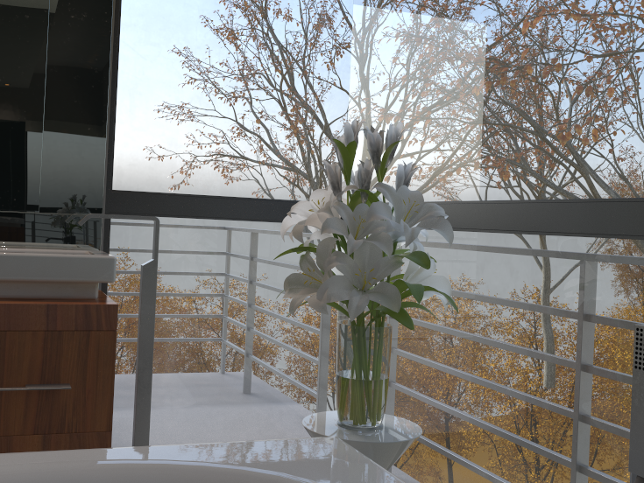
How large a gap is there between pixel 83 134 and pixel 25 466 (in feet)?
5.28

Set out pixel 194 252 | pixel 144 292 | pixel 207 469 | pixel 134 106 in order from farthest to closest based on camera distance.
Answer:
pixel 194 252, pixel 134 106, pixel 144 292, pixel 207 469

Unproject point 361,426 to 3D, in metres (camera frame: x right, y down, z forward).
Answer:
(0.10, 0.46, 1.96)

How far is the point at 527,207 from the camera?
7.02ft

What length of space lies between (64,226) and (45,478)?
1.50 meters

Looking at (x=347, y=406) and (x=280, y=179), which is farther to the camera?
(x=280, y=179)

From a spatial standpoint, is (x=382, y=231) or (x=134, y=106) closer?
(x=382, y=231)

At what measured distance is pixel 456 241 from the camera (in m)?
4.52

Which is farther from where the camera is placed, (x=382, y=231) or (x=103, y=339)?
(x=103, y=339)

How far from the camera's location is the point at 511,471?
47.2 meters

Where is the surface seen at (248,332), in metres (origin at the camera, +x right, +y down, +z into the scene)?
(-0.85, 1.05, 8.90)

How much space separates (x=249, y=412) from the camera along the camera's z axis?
8.24m

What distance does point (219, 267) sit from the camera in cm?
547

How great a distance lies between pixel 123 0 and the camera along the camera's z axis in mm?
5180

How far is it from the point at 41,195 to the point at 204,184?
2739 millimetres

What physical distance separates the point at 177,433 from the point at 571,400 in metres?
46.9

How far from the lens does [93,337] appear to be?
2.39 m

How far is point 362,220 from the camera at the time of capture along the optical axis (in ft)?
6.27

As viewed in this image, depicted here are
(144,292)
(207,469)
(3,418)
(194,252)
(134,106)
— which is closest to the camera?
(207,469)

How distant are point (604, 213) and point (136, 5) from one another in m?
4.42

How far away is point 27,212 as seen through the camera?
8.91ft

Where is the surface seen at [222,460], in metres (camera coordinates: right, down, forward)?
(-0.20, 0.44, 1.57)

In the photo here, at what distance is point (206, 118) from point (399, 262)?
3.89m
